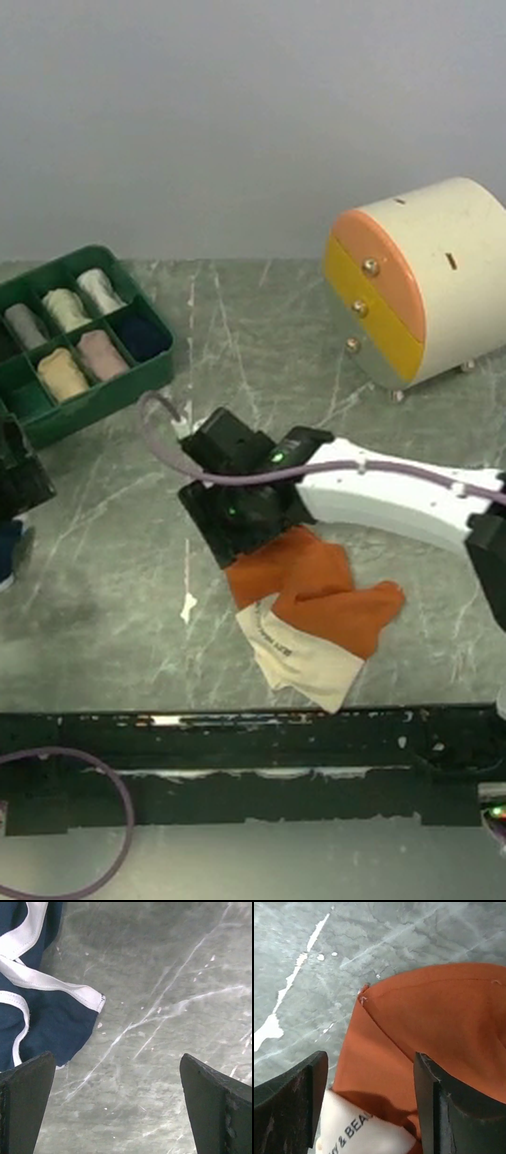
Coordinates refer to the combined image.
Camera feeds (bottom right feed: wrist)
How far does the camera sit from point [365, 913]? ~151 millimetres
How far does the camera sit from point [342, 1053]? ~191 millimetres
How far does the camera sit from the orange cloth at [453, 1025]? ~171 millimetres
